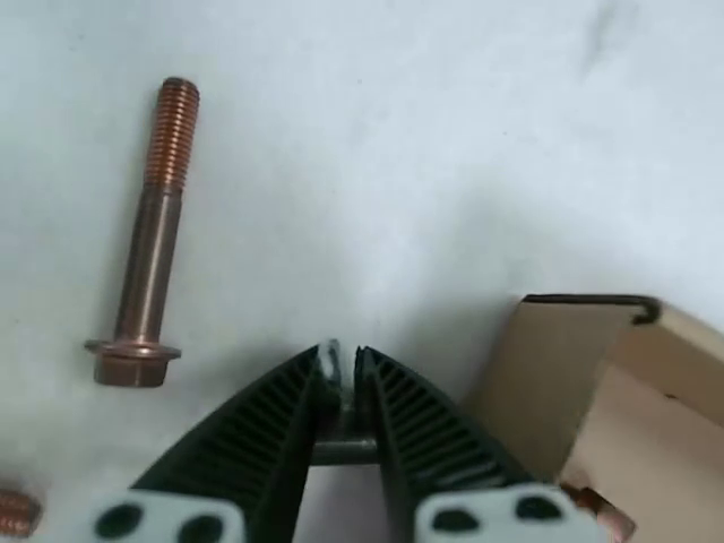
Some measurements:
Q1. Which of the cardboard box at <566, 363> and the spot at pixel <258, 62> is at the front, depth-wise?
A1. The cardboard box at <566, 363>.

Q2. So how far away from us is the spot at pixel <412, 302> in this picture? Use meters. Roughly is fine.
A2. Approximately 0.14 meters.

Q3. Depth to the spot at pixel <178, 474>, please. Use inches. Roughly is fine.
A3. Approximately 3 inches.

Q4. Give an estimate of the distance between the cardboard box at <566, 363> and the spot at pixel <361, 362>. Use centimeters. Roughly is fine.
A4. Approximately 5 centimeters.

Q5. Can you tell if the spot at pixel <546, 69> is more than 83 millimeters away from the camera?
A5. Yep.

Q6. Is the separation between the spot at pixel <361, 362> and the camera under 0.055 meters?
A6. Nope.

